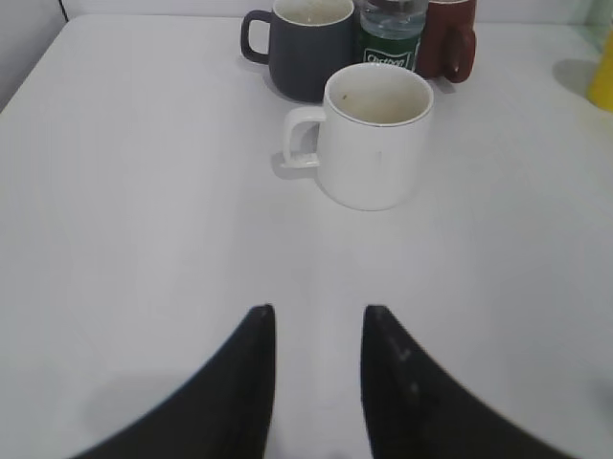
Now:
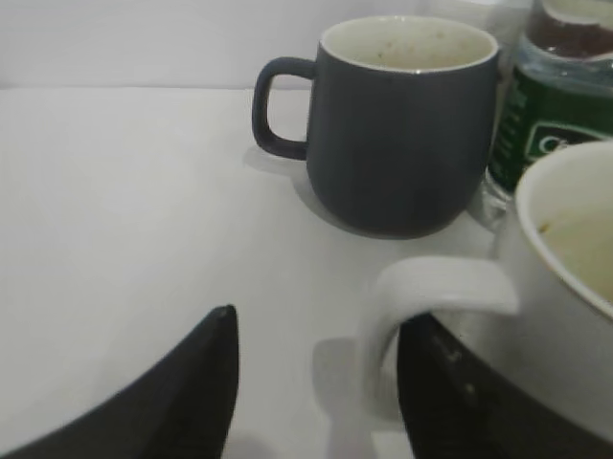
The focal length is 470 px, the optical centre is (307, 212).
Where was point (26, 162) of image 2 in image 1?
[115, 63]
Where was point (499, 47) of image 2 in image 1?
[355, 11]
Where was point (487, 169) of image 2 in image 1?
hidden
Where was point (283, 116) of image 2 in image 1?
[257, 37]
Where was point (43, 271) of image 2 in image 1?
[147, 116]
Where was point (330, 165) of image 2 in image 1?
[279, 67]
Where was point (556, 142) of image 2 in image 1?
[373, 57]
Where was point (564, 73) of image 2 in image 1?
[374, 27]
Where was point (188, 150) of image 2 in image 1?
[204, 58]
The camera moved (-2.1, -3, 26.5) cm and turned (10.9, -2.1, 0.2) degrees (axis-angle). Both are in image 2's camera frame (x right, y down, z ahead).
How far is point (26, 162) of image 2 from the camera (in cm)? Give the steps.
In image 1: (115, 63)
Lens distortion: small
With the camera's turn undone = (115, 63) rotated by (-10.9, 2.1, -0.2) degrees = (142, 159)
Disparity in x = 142 − 26 = 116 px
Pixels from centre = 142 − 307 = -165 px
Depth = (focal length × move right − pixels from centre × move ahead) / disparity = (470 × (-2.1) − (-165) × 26.5) / 116 = (-987 − (-4372.5)) / 116 = 3385.5 / 116 = 29.2 cm
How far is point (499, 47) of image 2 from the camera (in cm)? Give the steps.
In image 1: (355, 11)
Lens distortion: small
With the camera's turn undone = (355, 11) rotated by (-10.9, 2.1, -0.2) degrees = (369, 109)
Disparity in x = 369 − 499 = -130 px
Pixels from centre = 369 − 307 = 62 px
Depth = (focal length × move right − pixels from centre × move ahead) / disparity = (470 × (-2.1) − 62 × 26.5) / (-130) = (-987 − 1643) / (-130) = -2630 / (-130) = 20.2 cm
